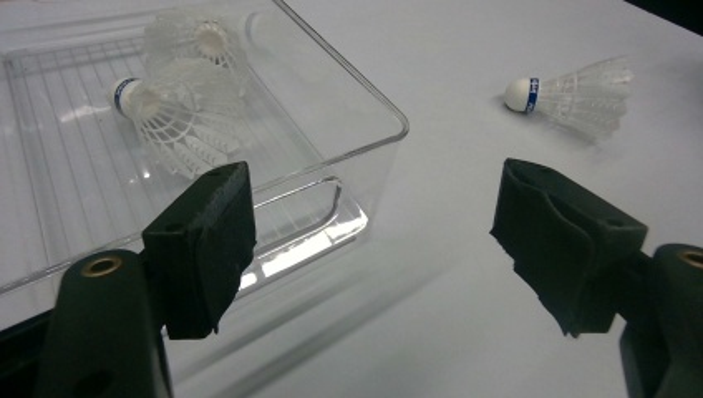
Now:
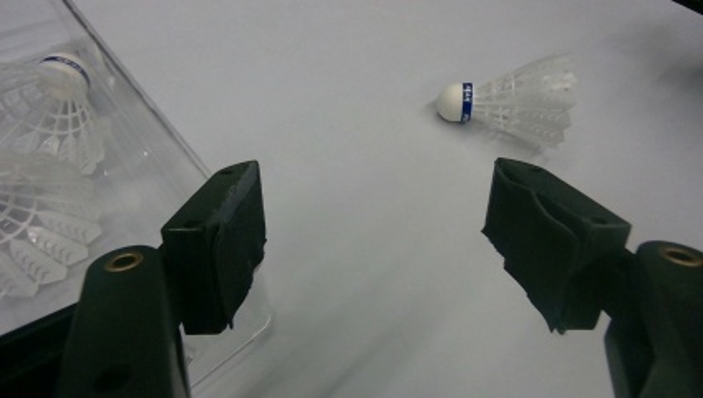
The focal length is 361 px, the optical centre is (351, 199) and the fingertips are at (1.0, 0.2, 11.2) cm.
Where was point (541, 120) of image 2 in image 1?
[599, 109]
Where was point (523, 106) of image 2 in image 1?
[583, 98]
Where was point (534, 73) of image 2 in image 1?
[596, 70]
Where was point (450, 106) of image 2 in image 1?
[517, 97]
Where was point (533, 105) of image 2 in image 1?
[592, 97]
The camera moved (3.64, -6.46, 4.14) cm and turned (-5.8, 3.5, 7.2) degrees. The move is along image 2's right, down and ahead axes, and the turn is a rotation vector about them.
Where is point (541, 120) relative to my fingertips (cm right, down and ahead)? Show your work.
Match in image 1: (599, 109)
Lens distortion: small
With the camera's turn undone = (599, 109) rotated by (5.8, -3.5, -7.2) degrees = (560, 44)
Parallax in y = 44 - 120 = -76 px
Pixels from centre = 44 - 199 = -155 px
Depth = (focal length * move down - pixels from centre * move ahead) / parallax = (361 * (-6.46) - (-155) * 4.14) / (-76) = (-2332.06 - (-641.7)) / (-76) = -1690.36 / (-76) = 22.2 cm
Right of the camera = (x - centre x) * depth / focal length = (541 - 351) * 22.2 / 361 = 11.7 cm
Down from the camera = (y - centre y) * depth / focal length = (120 - 199) * 22.2 / 361 = -4.9 cm
Offset = (right, down, depth) - fingertips = (11.7, -4.9, 22.2) - (1.0, 0.2, 11.2) = (10.7, -5.1, 11.0) cm
If I closed now, would that point be between the fingertips? no
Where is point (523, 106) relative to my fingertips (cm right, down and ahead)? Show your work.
Match in image 1: (583, 98)
Lens distortion: small
With the camera's turn undone = (583, 98) rotated by (5.8, -3.5, -7.2) degrees = (544, 34)
Parallax in y = 34 - 106 = -72 px
Pixels from centre = 34 - 199 = -165 px
Depth = (focal length * move down - pixels from centre * move ahead) / parallax = (361 * (-6.46) - (-165) * 4.14) / (-72) = (-2332.06 - (-683.1)) / (-72) = -1648.96 / (-72) = 22.9 cm
Right of the camera = (x - centre x) * depth / focal length = (523 - 351) * 22.9 / 361 = 10.9 cm
Down from the camera = (y - centre y) * depth / focal length = (106 - 199) * 22.9 / 361 = -5.9 cm
Offset = (right, down, depth) - fingertips = (10.9, -5.9, 22.9) - (1.0, 0.2, 11.2) = (9.9, -6.1, 11.7) cm
If I closed now, would that point be between the fingertips? no
